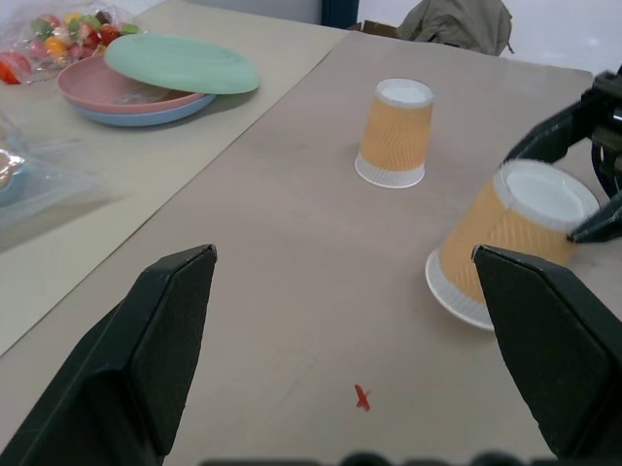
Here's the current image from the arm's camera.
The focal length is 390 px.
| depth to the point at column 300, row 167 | 15.5 inches |
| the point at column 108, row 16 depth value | 21.4 inches |
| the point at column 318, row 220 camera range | 13.2 inches |
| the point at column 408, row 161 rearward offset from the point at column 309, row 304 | 3.8 inches |
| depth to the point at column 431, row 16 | 41.7 inches |
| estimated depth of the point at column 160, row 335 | 2.6 inches |
